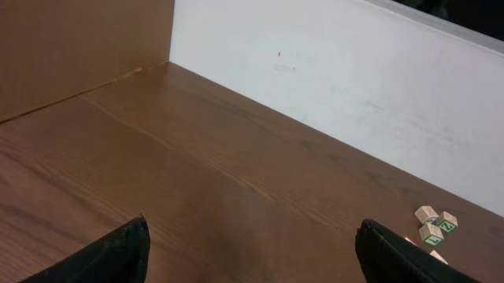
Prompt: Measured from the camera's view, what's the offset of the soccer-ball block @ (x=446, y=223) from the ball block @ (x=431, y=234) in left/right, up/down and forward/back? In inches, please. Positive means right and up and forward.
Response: (2.5, 0.4, 1.5)

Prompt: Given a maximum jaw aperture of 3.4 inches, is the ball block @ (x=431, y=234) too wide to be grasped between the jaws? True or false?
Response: false

